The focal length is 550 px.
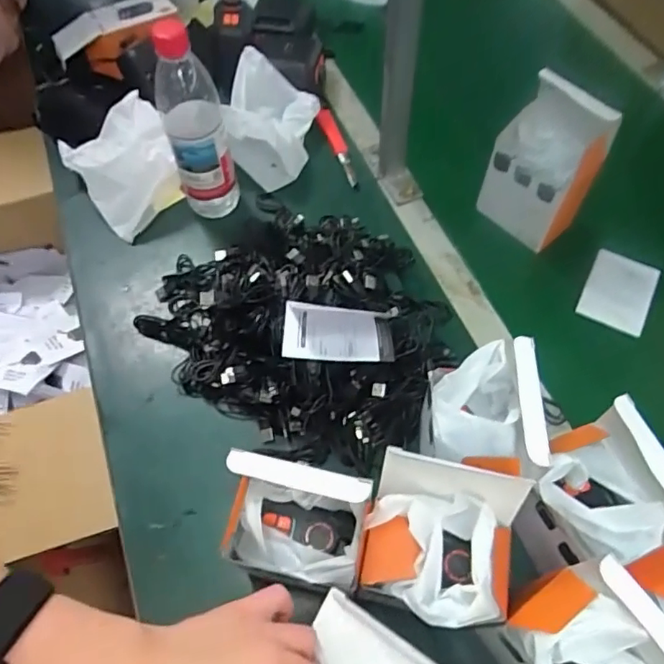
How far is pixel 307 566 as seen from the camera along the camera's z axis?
38.1 centimetres

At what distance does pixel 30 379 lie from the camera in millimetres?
752

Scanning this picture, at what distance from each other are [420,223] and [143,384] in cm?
37.4

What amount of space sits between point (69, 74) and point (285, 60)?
1.049ft

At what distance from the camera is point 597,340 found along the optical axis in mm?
612

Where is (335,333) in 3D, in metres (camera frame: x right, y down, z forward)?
(0.004, 0.002, 0.504)

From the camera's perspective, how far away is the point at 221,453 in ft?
1.77

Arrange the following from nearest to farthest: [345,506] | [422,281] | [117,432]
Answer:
[345,506]
[117,432]
[422,281]

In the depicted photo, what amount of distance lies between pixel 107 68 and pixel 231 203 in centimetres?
29.5

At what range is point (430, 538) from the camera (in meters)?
0.36

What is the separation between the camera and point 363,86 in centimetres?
105.4

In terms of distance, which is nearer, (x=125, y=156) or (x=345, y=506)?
(x=345, y=506)

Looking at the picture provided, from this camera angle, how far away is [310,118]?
0.75m

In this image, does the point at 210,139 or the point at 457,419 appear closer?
the point at 457,419

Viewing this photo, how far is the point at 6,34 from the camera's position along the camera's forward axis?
0.87 metres

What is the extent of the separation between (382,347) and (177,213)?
0.36 metres

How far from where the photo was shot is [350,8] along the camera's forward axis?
897 mm

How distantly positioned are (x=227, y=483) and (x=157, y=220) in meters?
0.36

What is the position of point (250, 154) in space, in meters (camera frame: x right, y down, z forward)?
(-0.106, -0.230, 0.714)

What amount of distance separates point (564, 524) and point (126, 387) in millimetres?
430

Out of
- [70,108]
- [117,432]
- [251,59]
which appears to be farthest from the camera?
[70,108]

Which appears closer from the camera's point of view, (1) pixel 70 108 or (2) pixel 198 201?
(2) pixel 198 201

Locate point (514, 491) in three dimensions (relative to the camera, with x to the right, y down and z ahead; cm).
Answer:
(12.3, 10.7, 36.9)
